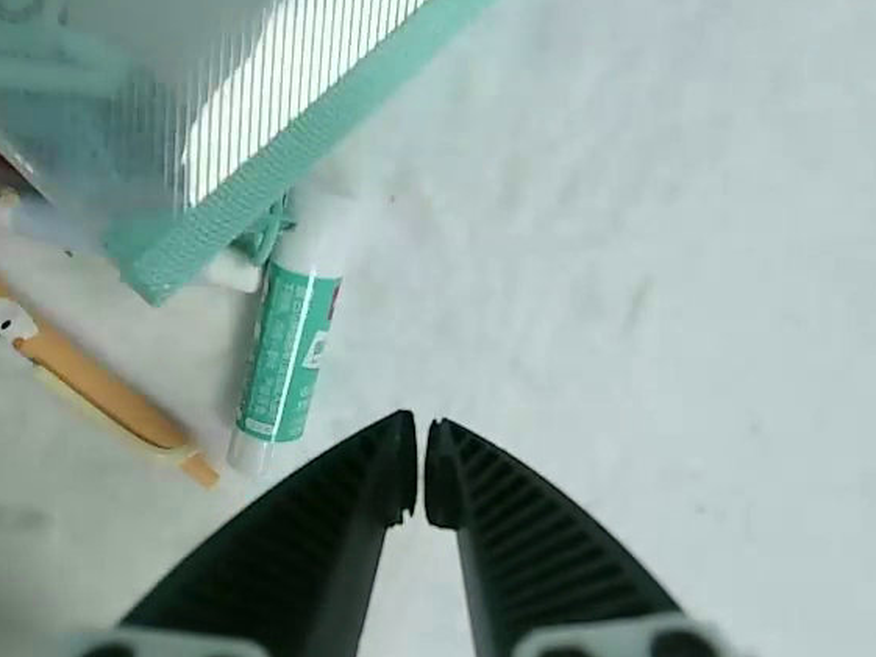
Q: How long would the green glue stick be if I held it up to a ruler (centimeters)?
A: 8.1
Q: Would the green glue stick go between two walls 4.4 cm apart? (yes/no)
A: yes
Q: Distance of the green glue stick from the lens (centimeters)?
A: 17.4
